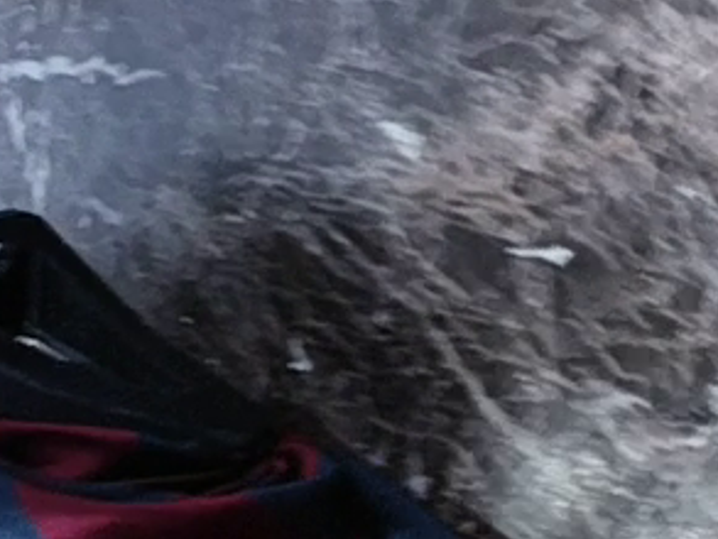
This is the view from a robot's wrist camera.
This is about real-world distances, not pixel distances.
The Euclidean distance from the spot at (540, 84) to the spot at (180, 309) measures 9 cm.
The Euclidean distance from the spot at (532, 356) to the spot at (234, 295) measures 7 cm.
The Euclidean distance from the spot at (216, 158) to the spot at (341, 535) measures 8 cm.
The camera sees the spot at (532, 356) at a depth of 11 cm.
The spot at (234, 295) appears at a camera distance of 15 cm.
The z-distance from the camera to the spot at (180, 309) is 17 cm.
In camera coordinates, the spot at (216, 158) has a depth of 16 cm.
Along the camera's viewing axis, the spot at (327, 121) is 13 cm out.
